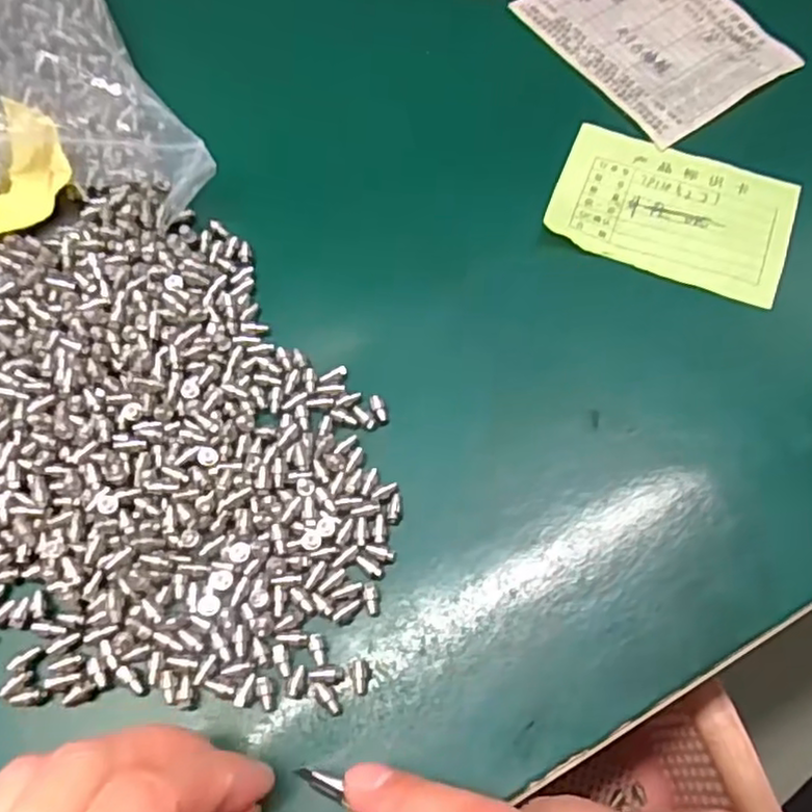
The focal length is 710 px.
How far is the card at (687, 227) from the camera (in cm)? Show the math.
Edge pixels: (556, 183), (787, 252)
Physical span ≈ 10.0 cm
Apparent span = √((787 - 556)² + (252 - 183)²) = 241 px
Depth = focal length × physical span / apparent span = 710 × 10.0 / 241 = 29.5 cm
